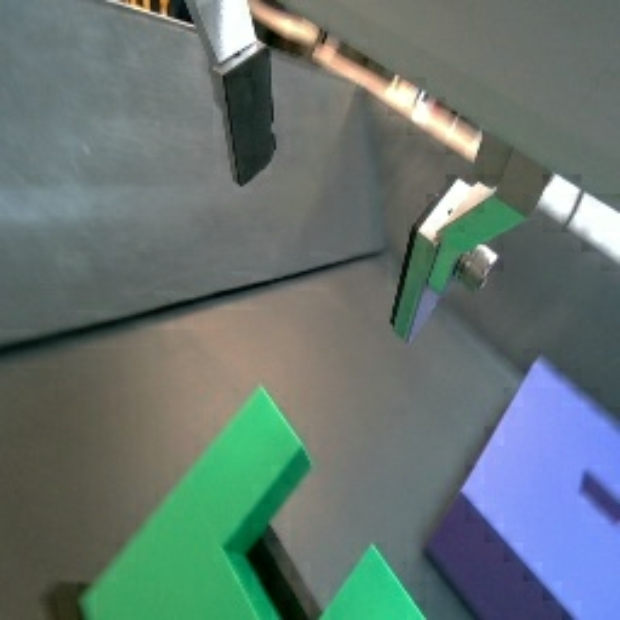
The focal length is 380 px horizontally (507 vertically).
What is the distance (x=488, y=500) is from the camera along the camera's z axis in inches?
9.47

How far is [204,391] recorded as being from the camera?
0.291 meters

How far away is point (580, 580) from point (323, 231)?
1.169 feet

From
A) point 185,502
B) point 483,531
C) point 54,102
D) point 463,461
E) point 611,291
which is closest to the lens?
point 185,502

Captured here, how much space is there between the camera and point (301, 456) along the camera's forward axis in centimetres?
16.7

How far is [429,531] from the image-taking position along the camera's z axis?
0.280 metres

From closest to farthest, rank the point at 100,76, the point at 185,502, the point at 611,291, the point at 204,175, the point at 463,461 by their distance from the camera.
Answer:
the point at 185,502 → the point at 100,76 → the point at 463,461 → the point at 204,175 → the point at 611,291

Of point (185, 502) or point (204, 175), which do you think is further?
point (204, 175)

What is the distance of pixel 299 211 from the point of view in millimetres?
460

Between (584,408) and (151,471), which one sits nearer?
(151,471)

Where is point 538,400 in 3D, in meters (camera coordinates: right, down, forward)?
(0.220, 0.064, 0.350)

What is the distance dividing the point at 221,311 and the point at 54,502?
0.182 m

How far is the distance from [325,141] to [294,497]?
37.3cm

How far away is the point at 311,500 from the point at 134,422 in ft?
0.414

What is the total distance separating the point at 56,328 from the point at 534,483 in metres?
0.351

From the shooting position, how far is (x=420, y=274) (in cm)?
11.0

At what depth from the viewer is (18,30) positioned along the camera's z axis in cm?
27.4

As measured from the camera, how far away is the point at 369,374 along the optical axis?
378 mm

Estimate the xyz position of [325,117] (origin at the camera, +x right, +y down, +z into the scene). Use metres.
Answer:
(0.031, -0.199, 0.521)

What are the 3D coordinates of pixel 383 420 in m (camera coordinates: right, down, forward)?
(0.073, 0.075, 0.341)

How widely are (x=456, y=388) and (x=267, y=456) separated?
1.037ft

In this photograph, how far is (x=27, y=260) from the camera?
10.20 inches
